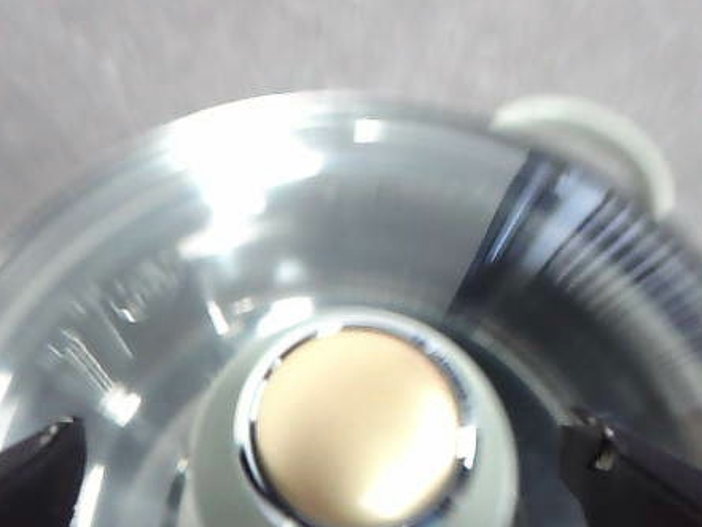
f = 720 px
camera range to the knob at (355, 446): 5 in
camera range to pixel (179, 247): 9 in
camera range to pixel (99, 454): 9 in
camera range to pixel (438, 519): 5 in
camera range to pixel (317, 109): 9 in
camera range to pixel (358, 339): 6 in
